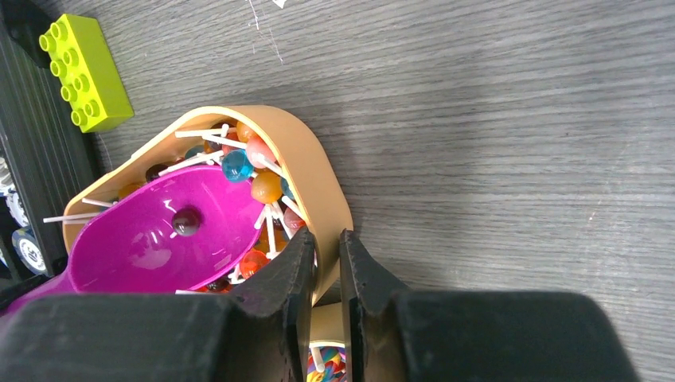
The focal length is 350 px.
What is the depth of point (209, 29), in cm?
18.0
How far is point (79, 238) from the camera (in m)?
0.184
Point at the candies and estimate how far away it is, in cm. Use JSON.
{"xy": [266, 187], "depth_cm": 15.3}
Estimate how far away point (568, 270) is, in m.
0.135
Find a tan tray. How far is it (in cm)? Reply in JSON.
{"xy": [314, 163], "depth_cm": 14.4}
